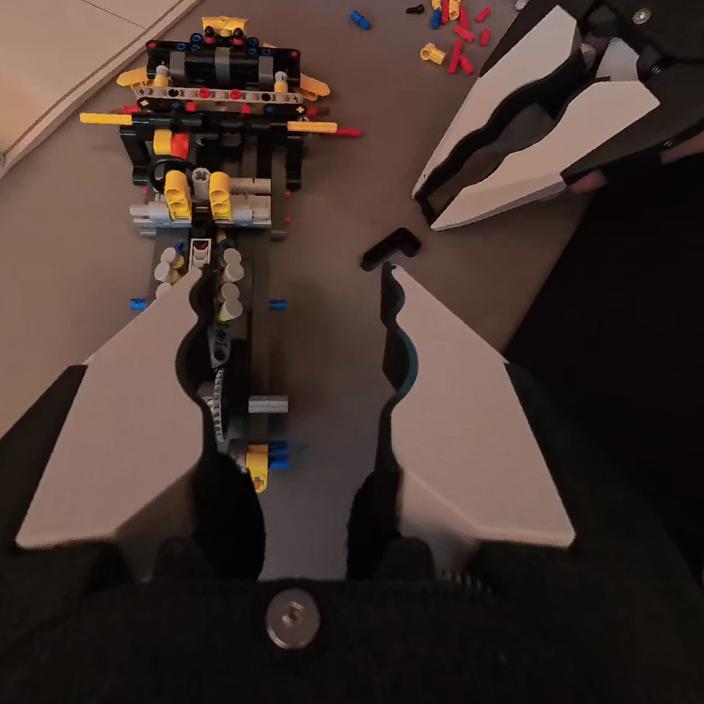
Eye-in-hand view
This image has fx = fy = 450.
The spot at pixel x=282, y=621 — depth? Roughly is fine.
about 5 cm
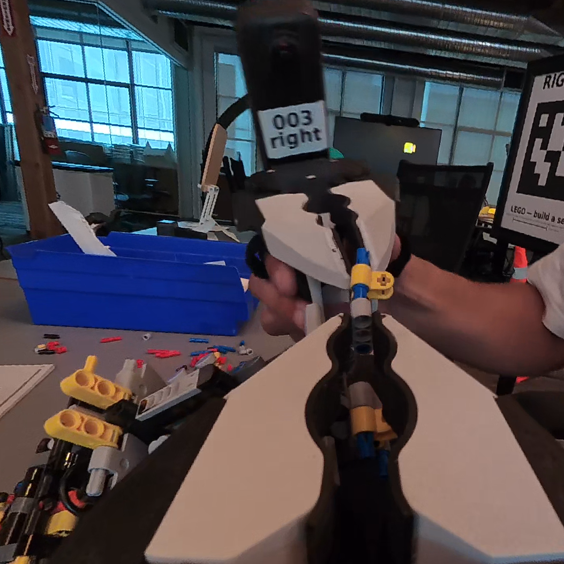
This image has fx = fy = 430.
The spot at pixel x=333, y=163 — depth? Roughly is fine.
about 28 cm
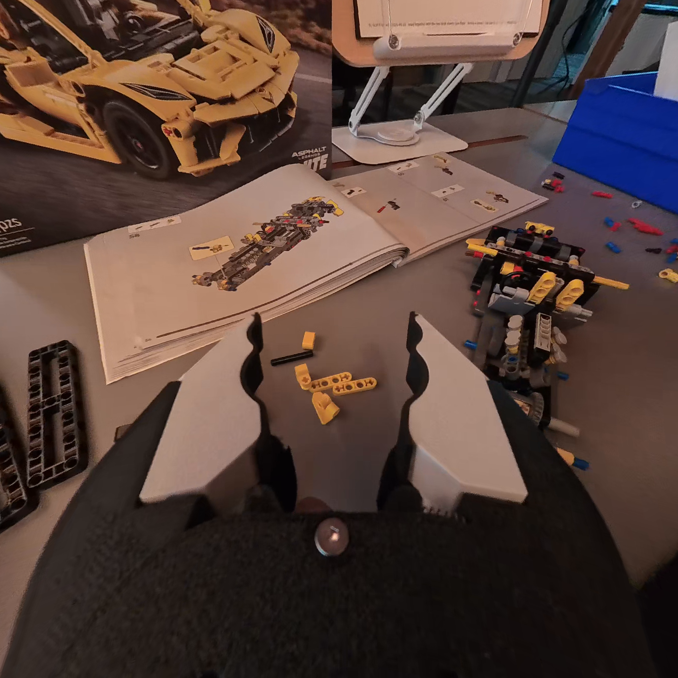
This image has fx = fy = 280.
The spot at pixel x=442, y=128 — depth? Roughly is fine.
about 56 cm
